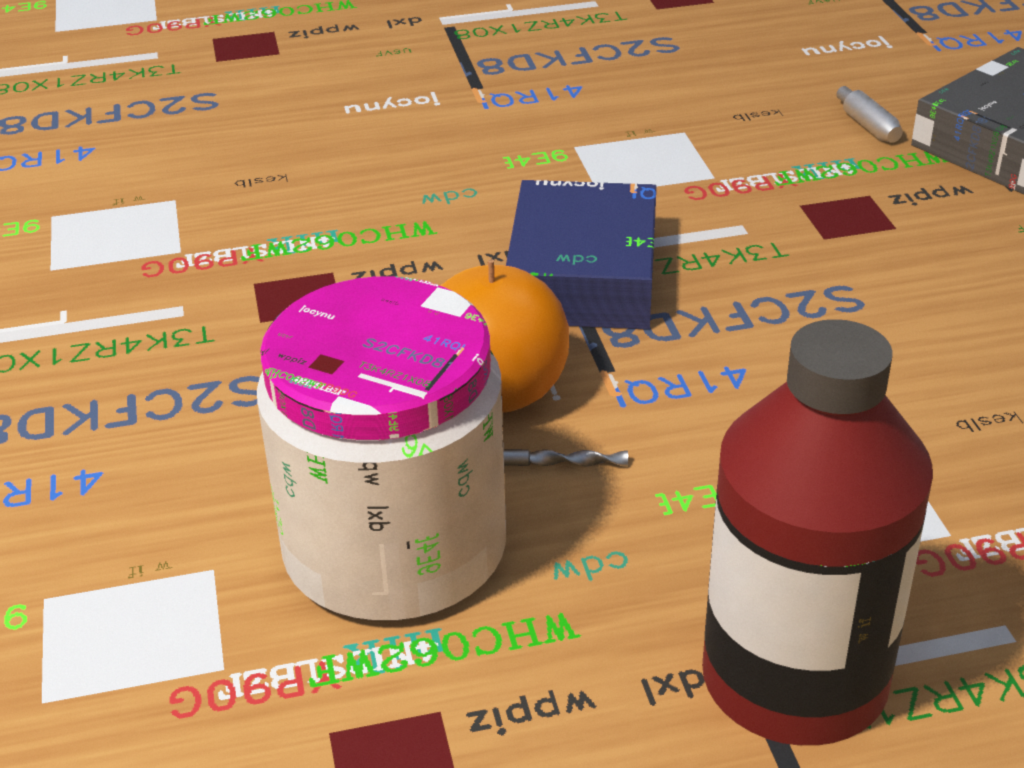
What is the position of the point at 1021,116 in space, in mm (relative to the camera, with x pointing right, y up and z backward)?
(269, 141, -798)

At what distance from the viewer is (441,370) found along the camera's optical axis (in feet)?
1.689

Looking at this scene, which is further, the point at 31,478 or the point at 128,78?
the point at 128,78

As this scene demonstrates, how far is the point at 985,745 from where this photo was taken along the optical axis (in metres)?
0.513

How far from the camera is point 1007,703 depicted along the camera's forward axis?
0.527 meters

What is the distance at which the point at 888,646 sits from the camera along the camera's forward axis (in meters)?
0.498

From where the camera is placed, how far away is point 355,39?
0.954 meters

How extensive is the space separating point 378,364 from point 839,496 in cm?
16.3

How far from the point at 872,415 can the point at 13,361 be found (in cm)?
41.6

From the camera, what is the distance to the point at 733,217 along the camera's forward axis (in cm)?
78.0

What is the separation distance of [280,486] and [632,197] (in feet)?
0.912

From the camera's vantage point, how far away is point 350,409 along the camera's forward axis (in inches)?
19.71

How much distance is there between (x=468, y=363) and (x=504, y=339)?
103 millimetres

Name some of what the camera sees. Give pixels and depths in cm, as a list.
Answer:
- bottle (815, 543): 45.7 cm
- jar (384, 446): 50.9 cm

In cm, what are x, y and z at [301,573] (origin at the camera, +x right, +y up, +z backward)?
(-7.8, -7.0, -56.0)

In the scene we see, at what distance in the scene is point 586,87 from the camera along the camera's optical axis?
897mm

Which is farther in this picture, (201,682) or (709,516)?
(709,516)

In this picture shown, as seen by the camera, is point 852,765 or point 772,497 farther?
point 852,765
